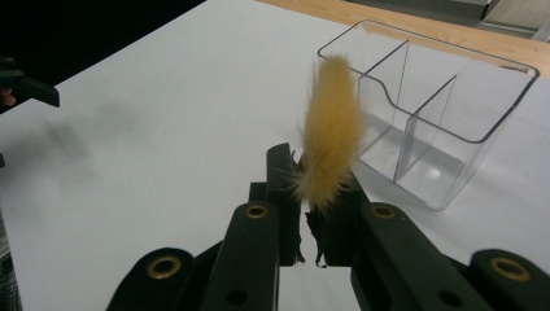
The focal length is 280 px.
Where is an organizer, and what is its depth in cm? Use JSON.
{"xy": [441, 91], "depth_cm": 19.8}
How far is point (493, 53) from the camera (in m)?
0.36
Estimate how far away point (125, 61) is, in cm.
48.6
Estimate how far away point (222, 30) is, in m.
0.49
